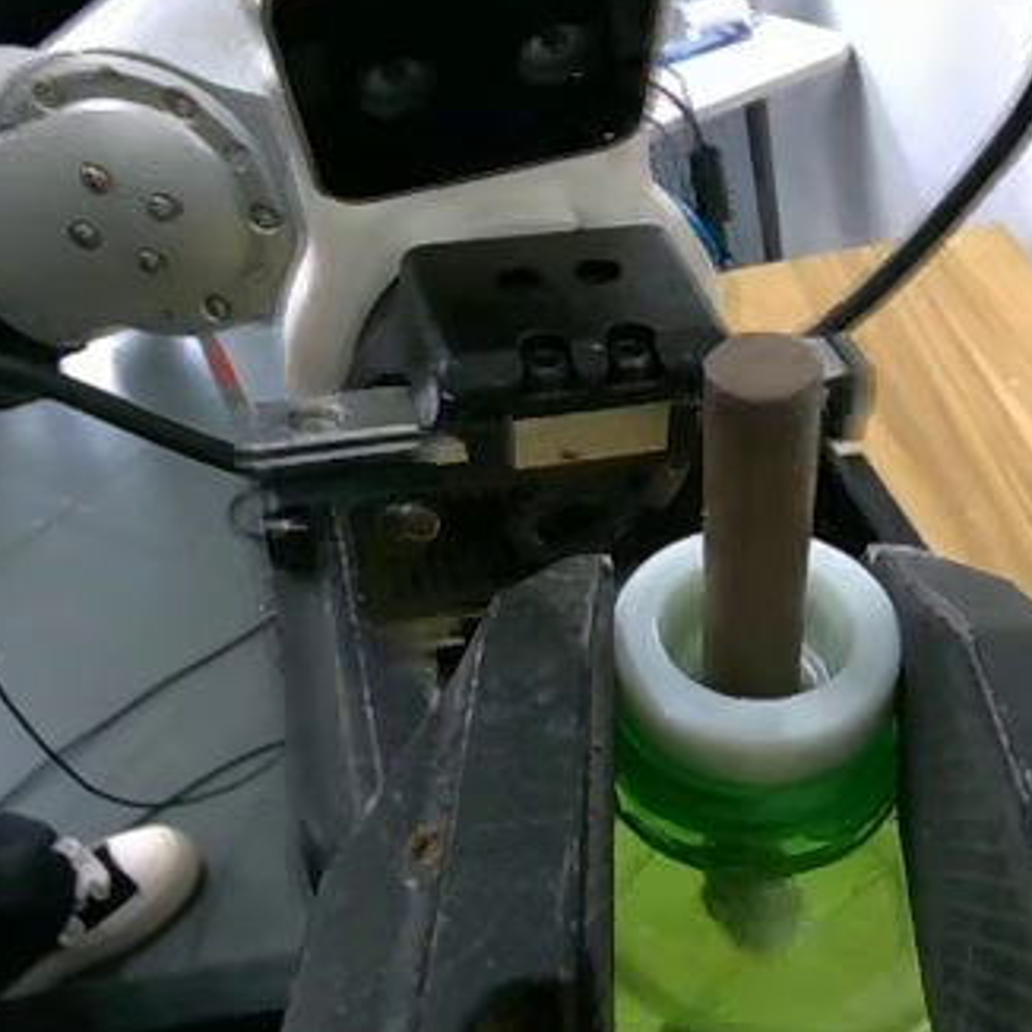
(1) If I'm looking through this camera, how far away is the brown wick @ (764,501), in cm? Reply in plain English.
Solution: From the lens, the brown wick @ (764,501) is about 8.0 cm away.
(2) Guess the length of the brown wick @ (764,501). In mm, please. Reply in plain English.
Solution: The estimate for the length of the brown wick @ (764,501) is 25 mm.
